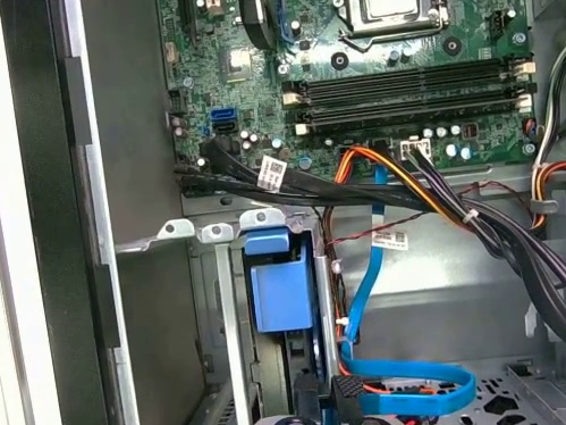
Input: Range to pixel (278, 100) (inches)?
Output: About 12.3 inches.
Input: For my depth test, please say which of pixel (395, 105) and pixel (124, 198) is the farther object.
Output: Pixel (395, 105) is more distant.
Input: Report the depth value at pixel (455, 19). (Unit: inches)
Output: 11.7 inches, roughly.
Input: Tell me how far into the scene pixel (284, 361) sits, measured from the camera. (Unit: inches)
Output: Pixel (284, 361) sits about 7.1 inches away.
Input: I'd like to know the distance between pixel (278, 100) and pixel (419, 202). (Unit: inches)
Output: About 4.8 inches apart.
